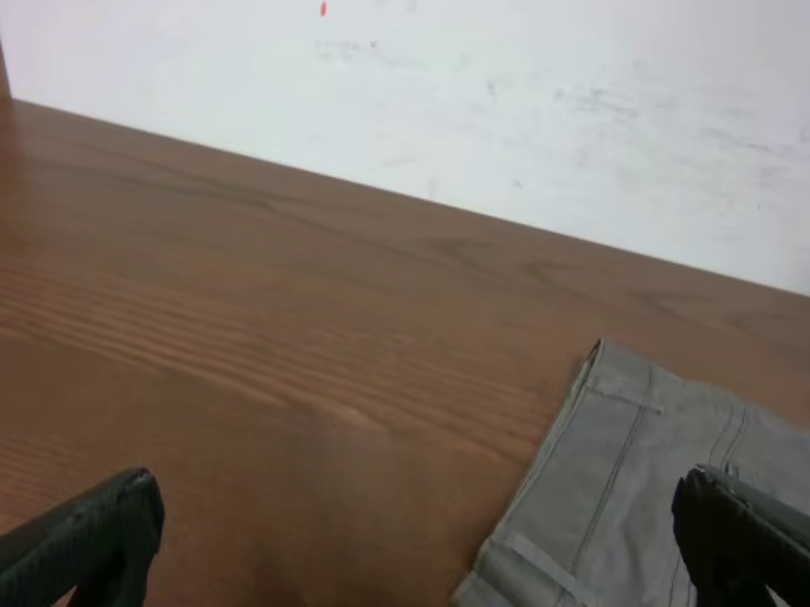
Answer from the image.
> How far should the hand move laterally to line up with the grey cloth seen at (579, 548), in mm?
For the fingers to line up with the grey cloth, the hand should shift 82 mm to the right.
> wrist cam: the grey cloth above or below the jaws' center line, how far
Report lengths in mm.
Relative to where the jaws point in the wrist view, the grey cloth is 162 mm down.
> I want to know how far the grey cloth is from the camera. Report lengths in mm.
The range from the camera to the grey cloth is 278 mm.
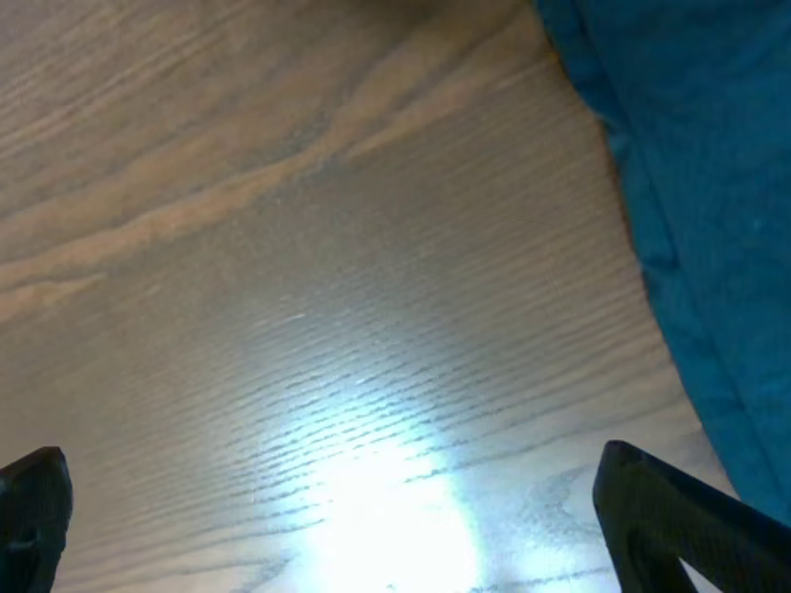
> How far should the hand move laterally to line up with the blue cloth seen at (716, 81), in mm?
For the fingers to line up with the blue cloth, the hand should shift 156 mm to the right.
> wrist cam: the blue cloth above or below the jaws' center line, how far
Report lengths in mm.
Relative to where the jaws point in the wrist view, the blue cloth is 61 mm up.
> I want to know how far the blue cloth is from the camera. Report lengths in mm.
The range from the camera to the blue cloth is 213 mm.
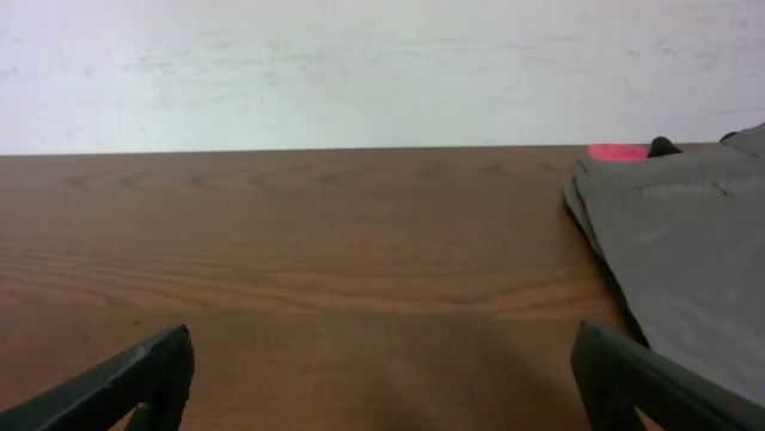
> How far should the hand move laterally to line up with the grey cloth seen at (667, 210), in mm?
For the fingers to line up with the grey cloth, the hand should shift 264 mm to the right.
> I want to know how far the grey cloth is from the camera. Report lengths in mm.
The range from the camera to the grey cloth is 354 mm.
